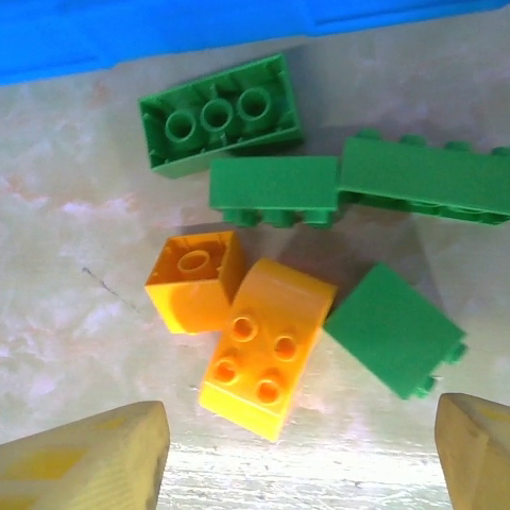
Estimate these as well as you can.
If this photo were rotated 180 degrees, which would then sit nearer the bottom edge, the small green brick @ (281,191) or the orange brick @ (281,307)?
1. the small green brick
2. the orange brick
1
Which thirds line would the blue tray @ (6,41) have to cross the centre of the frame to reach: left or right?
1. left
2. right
2
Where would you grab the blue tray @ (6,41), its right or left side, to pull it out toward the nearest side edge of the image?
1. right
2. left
2
